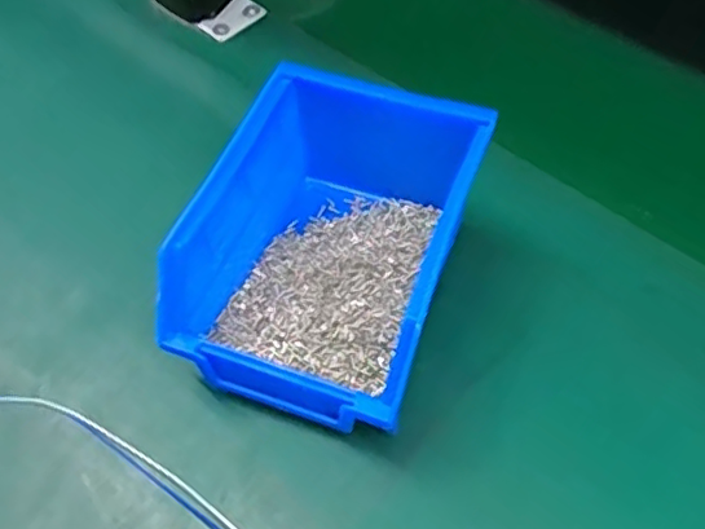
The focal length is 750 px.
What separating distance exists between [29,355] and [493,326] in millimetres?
218

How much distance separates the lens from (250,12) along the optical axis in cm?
49.2

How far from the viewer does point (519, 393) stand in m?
0.335

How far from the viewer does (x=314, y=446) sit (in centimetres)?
32.6

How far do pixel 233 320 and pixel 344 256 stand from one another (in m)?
0.063

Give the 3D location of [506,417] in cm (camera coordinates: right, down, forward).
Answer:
(6.8, 6.7, 33.1)

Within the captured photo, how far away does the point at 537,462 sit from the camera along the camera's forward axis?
12.58 inches

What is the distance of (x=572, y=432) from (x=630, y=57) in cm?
100.8

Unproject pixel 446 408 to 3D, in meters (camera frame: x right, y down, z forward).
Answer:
(0.042, 0.064, 0.333)

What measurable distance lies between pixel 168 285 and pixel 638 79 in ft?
3.424

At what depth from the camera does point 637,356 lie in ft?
1.111

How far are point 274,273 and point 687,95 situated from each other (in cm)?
101.5

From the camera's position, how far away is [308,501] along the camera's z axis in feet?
1.026

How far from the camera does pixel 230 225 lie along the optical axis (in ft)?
1.105

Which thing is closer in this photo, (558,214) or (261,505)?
(261,505)

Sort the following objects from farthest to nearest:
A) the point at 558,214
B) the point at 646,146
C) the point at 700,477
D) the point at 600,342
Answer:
the point at 646,146
the point at 558,214
the point at 600,342
the point at 700,477

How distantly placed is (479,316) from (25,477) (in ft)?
0.700

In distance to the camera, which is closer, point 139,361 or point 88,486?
point 88,486

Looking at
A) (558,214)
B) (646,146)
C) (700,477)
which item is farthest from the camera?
(646,146)

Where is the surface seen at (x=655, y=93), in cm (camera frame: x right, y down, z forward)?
(47.7, -26.9, 118.6)

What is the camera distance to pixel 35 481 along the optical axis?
0.320 m

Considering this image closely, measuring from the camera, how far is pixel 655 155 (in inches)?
45.74

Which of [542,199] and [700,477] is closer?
[700,477]
